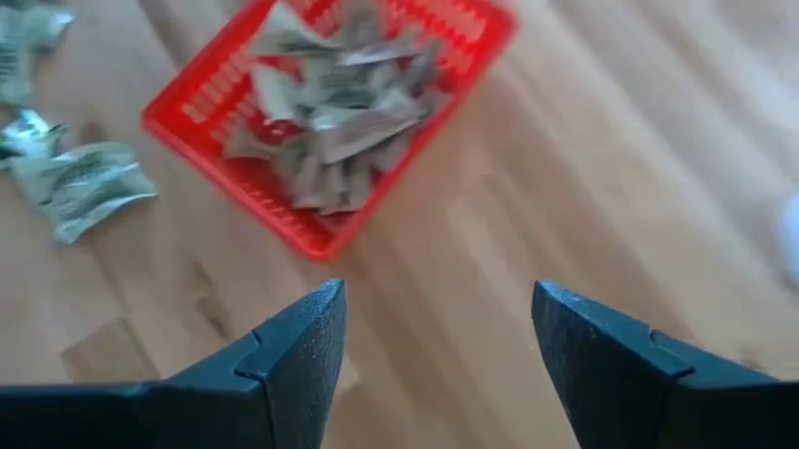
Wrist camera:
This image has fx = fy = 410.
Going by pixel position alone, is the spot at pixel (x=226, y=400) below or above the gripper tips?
below
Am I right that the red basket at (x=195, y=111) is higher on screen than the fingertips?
yes
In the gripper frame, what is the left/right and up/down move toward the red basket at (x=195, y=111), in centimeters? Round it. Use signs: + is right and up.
-12, 4
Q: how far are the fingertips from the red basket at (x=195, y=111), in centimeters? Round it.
17
